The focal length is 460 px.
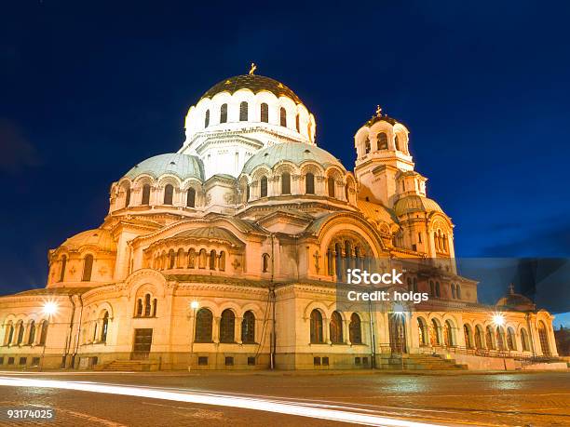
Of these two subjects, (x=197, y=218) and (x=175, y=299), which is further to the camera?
(x=197, y=218)

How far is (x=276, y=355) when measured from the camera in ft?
92.1

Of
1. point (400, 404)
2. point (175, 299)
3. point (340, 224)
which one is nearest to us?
point (400, 404)

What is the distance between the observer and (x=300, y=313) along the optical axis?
91.0 feet

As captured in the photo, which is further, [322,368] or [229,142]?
[229,142]

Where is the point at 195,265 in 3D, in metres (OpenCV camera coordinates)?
(-5.74, 3.33, 29.25)

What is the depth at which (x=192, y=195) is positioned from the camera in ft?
132

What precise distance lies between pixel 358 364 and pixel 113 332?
1535 centimetres

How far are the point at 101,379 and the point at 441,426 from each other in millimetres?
14687

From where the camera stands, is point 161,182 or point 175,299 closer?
point 175,299

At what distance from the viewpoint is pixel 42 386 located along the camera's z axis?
42.5 ft

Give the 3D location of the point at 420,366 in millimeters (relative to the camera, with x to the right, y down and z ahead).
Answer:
(8153, 9189, 27531)

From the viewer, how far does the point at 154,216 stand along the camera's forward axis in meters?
37.6

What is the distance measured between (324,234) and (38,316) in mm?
21127

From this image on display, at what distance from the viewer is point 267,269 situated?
31734 millimetres

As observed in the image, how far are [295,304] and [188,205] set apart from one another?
16.3m

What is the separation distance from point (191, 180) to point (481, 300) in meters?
31.9

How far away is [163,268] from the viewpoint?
29781 millimetres

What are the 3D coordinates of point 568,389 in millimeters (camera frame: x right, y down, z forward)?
(8037, 4989, 12969)

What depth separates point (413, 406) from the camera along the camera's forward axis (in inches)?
332

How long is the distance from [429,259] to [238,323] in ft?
80.9

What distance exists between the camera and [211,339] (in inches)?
1049

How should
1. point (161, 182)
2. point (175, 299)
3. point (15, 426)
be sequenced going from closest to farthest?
point (15, 426) < point (175, 299) < point (161, 182)
